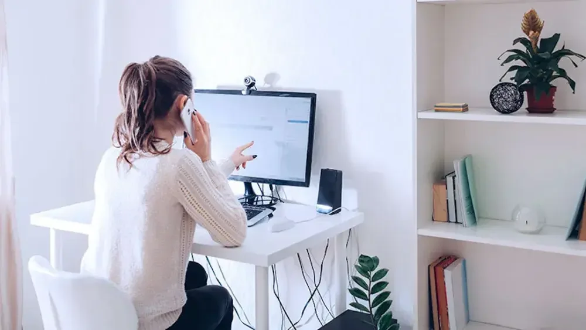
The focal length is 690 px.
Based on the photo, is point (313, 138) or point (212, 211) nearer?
point (212, 211)

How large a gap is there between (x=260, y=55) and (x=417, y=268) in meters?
1.05

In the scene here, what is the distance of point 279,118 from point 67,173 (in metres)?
1.16

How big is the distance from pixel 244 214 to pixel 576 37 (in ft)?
3.73

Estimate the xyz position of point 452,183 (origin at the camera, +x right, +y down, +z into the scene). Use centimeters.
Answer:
(52, 6, 223)

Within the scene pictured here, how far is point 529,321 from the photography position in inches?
89.7

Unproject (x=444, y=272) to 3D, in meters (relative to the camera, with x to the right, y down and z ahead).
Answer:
(0.49, 0.35, 2.25)

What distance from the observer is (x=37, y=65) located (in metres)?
2.93

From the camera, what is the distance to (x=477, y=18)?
7.33 ft

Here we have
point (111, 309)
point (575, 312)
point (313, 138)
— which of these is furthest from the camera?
point (313, 138)

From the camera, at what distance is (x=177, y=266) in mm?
1976

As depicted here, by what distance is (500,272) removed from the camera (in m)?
2.30

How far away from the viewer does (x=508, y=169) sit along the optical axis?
2248 millimetres

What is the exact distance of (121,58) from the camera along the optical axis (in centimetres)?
308

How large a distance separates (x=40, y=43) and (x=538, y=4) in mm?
2004

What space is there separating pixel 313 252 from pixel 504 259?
2.39ft

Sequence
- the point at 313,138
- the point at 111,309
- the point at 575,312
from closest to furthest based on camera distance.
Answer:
the point at 111,309 < the point at 575,312 < the point at 313,138

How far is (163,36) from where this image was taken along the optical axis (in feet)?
9.67

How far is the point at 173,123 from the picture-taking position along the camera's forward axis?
6.64 ft

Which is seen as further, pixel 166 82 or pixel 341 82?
pixel 341 82

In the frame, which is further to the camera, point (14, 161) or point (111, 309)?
point (14, 161)

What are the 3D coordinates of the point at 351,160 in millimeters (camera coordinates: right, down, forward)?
(218, -15, 2549)

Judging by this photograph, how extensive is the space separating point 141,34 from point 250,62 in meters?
0.59
